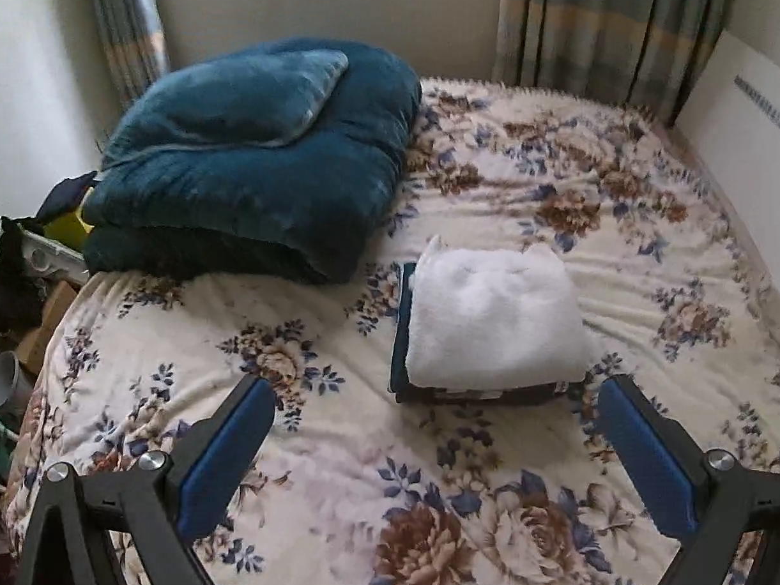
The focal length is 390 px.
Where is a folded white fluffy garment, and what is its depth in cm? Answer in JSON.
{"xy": [493, 317], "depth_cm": 65.4}
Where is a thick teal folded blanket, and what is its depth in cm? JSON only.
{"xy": [253, 167], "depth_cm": 80.7}
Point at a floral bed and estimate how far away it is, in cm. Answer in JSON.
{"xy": [445, 524], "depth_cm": 56.6}
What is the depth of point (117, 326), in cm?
76.8
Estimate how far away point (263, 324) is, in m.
0.818
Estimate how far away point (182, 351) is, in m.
0.750
